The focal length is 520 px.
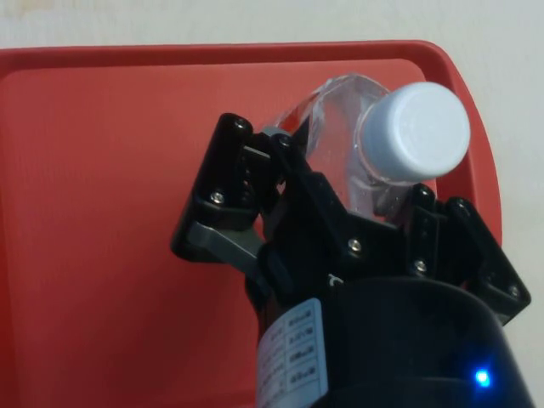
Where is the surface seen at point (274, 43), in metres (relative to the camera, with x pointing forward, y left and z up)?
(0.390, 0.000, 0.127)

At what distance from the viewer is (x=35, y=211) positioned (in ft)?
1.155

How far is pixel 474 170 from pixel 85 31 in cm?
30.4

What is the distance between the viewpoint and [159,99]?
37.5cm

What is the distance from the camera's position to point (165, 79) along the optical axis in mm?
376

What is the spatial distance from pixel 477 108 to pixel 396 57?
75 millimetres

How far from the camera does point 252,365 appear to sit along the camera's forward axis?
38.0 centimetres

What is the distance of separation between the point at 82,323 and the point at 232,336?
0.104 m

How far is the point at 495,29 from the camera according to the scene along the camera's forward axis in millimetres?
440

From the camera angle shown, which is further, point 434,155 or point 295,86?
point 295,86

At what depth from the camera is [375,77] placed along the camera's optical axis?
41.2 centimetres

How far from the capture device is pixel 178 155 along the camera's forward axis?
376mm

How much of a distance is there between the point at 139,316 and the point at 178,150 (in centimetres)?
12.2

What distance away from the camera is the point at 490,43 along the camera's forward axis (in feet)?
1.436

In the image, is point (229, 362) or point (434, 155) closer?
point (434, 155)

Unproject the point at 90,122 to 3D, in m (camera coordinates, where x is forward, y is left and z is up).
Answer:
(0.363, 0.128, 0.063)
